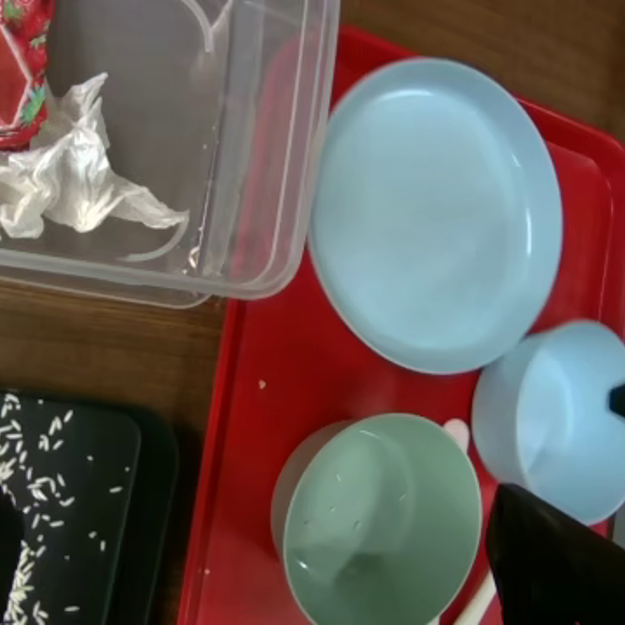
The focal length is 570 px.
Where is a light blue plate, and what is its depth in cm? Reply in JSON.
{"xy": [436, 217], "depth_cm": 35.2}
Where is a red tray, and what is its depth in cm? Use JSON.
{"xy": [301, 379], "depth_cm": 32.0}
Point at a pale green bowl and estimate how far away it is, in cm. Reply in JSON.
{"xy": [382, 521], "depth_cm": 33.4}
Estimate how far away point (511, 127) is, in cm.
35.5
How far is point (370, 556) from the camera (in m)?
0.33
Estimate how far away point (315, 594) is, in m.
0.31
